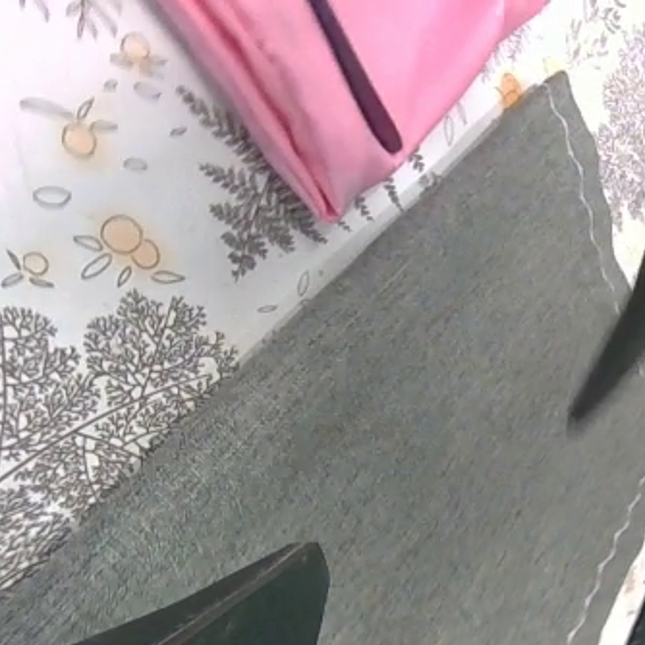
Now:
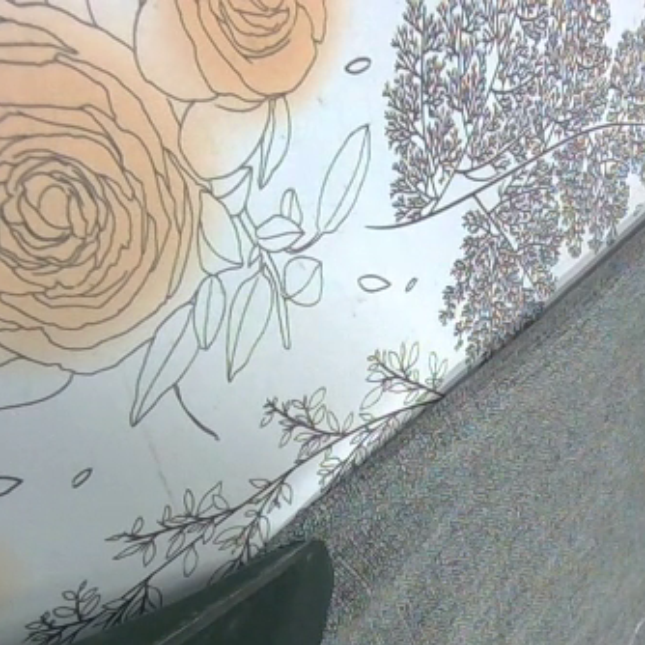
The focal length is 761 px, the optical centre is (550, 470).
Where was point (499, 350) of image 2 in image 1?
out of view
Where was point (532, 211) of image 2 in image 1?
[5, 540]
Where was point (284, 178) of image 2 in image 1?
out of view
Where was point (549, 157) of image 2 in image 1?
[9, 482]
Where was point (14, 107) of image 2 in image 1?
out of view
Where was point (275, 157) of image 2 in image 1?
out of view
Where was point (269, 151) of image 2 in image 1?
out of view
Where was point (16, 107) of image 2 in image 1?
out of view
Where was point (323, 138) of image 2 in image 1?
out of view
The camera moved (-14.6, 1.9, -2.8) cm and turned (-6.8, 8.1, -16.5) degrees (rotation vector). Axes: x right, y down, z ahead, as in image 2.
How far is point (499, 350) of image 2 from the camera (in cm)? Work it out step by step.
Match in image 1: out of view, so can't triangulate
Depth: about 19.2 cm
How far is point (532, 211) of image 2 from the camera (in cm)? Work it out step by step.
Match in image 1: (5, 540)
Lens distortion: too large to triangulate
Depth: about 18.5 cm
